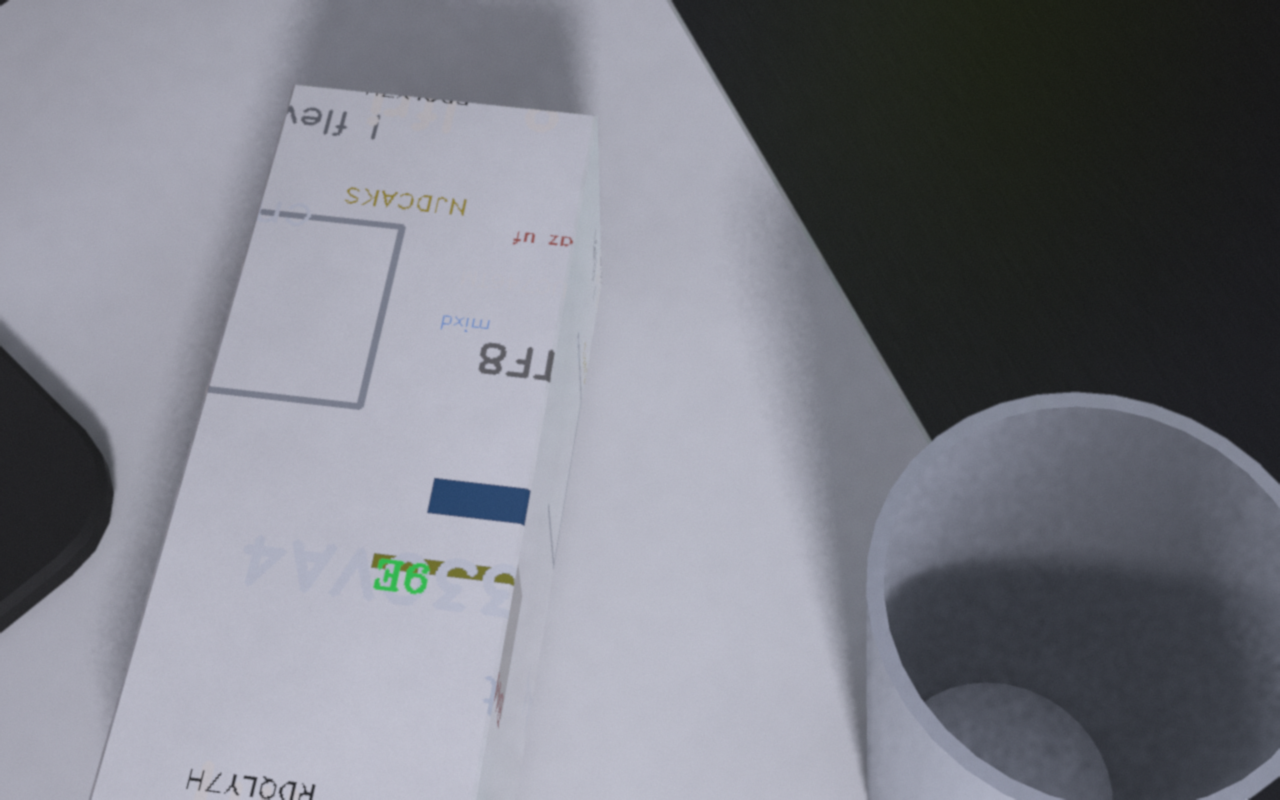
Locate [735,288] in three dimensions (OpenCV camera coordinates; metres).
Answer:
(0.025, -0.029, 0.481)

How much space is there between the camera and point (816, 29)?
1.356m

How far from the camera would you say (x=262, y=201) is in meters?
0.407

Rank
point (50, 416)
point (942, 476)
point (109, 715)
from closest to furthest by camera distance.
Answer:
1. point (942, 476)
2. point (109, 715)
3. point (50, 416)

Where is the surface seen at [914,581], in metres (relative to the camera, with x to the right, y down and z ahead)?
(0.054, 0.036, 0.363)

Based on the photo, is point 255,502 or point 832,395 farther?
point 832,395

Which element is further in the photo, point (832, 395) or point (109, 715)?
point (832, 395)

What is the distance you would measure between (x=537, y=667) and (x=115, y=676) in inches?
3.85

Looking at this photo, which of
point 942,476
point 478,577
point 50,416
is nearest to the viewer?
point 942,476

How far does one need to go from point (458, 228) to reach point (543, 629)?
9.6cm

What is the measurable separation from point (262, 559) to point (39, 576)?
92 millimetres

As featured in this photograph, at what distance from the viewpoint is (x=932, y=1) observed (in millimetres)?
1370

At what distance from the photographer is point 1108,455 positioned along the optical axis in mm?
347

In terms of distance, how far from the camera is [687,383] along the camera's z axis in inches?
18.35

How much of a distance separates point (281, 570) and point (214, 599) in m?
0.014

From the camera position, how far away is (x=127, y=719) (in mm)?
347

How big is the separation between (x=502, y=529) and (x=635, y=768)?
7.9 cm

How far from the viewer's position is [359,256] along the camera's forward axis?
0.400 meters

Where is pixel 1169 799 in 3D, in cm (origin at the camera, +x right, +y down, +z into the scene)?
(10.6, 8.0, 36.8)

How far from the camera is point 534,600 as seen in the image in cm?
40.3

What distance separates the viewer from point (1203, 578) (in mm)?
354

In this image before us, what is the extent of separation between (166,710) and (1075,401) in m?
0.179
